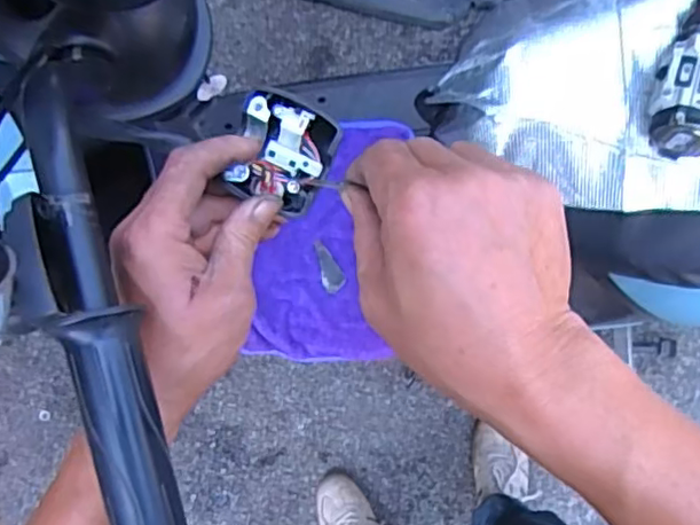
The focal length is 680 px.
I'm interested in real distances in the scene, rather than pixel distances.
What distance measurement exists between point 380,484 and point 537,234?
1.087 metres

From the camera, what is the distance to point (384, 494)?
1.265 m

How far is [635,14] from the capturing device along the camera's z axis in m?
0.610

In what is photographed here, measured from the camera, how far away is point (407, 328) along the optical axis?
0.902ft

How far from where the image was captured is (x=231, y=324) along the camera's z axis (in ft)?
1.124

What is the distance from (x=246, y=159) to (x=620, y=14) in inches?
15.68

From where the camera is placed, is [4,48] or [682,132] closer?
[4,48]

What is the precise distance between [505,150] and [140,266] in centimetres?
39.7

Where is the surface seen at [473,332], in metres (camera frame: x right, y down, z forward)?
(0.048, 0.028, 0.263)

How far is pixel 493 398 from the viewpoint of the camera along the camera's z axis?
0.263 meters

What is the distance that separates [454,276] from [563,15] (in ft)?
1.434

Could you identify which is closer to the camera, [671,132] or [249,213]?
[249,213]

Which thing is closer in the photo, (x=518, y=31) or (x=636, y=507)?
(x=636, y=507)

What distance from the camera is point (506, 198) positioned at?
270mm

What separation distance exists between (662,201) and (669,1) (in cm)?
16.5

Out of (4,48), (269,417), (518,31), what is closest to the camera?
(4,48)

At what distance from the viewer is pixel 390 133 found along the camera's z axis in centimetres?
102.6

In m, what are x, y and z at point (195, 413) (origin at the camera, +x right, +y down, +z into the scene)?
(-0.305, 0.300, 1.314)

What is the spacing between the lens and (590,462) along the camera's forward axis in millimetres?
250

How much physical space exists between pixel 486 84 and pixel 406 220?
15.46 inches

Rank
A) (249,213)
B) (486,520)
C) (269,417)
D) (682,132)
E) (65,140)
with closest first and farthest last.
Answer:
1. (65,140)
2. (249,213)
3. (682,132)
4. (486,520)
5. (269,417)

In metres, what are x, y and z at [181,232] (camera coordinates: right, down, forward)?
(-0.082, -0.013, 0.337)

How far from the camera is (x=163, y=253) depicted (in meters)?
0.328
